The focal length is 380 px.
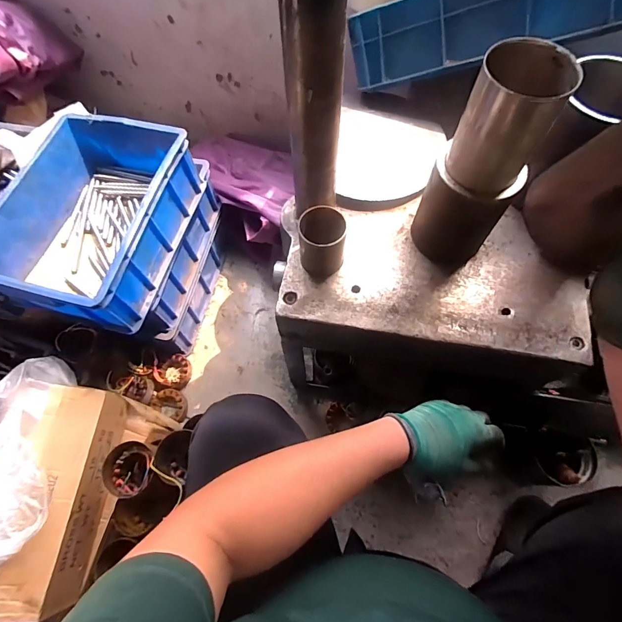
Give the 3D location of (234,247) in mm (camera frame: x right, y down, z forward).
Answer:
(-228, -191, 1118)

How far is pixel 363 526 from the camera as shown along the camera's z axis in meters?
0.829

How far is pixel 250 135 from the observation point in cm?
117.9

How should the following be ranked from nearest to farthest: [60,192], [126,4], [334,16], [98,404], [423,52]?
[334,16] → [423,52] → [98,404] → [60,192] → [126,4]

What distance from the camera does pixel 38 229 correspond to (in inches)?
30.07

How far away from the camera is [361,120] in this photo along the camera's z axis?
683 millimetres

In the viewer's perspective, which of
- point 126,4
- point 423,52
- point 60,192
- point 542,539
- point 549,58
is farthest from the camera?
point 126,4

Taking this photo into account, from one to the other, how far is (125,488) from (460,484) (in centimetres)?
69.2

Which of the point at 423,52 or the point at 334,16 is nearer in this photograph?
the point at 334,16

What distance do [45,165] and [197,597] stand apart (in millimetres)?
829

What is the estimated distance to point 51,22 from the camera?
959mm

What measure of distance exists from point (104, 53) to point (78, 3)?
4.66 inches

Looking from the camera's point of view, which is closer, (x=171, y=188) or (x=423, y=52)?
(x=423, y=52)

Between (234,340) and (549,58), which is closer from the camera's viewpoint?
(549,58)

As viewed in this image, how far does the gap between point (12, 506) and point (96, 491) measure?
0.439ft

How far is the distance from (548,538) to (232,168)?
102.9cm

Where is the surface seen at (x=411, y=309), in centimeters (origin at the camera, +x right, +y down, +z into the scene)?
(15.1, -0.3, 56.3)

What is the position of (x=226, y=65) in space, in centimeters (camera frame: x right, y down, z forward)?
(-22.9, -66.5, 101.1)

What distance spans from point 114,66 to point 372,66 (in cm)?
82.1

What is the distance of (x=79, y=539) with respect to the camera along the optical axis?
2.253ft

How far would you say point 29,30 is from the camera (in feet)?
2.720

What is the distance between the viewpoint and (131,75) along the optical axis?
107.5 cm

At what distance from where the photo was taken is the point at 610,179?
0.253 meters
